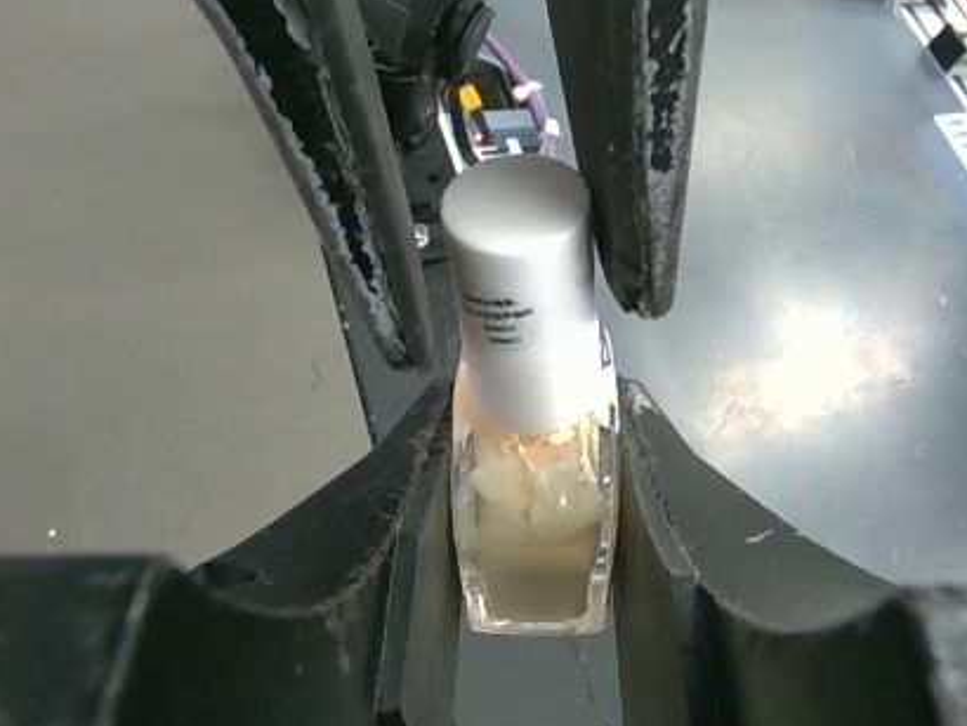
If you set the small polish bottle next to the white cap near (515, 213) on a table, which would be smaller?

the white cap

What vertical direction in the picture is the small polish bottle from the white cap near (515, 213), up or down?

down

